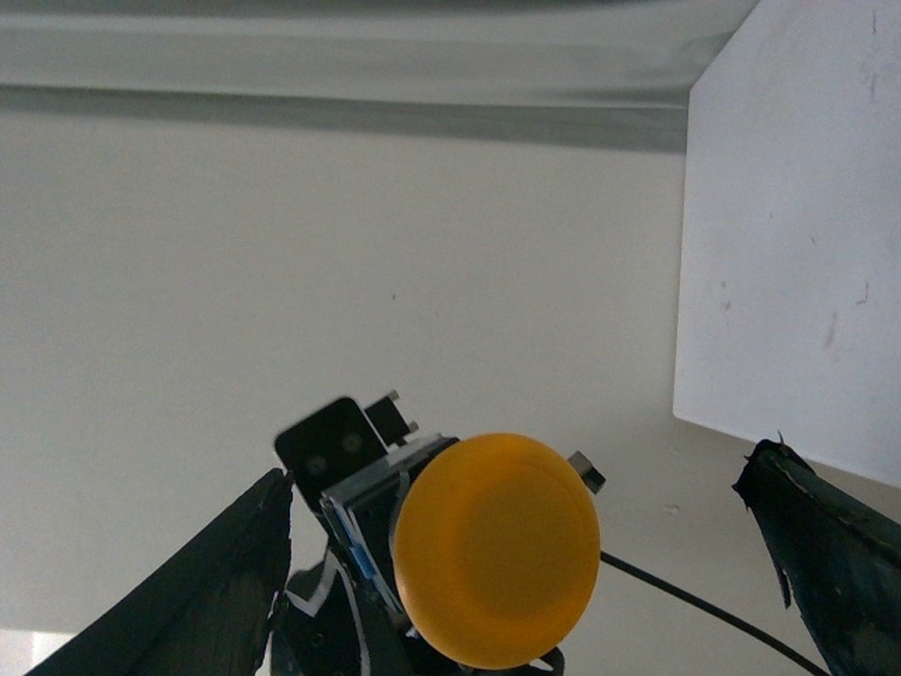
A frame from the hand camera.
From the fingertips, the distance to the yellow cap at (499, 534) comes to 0.013 metres.
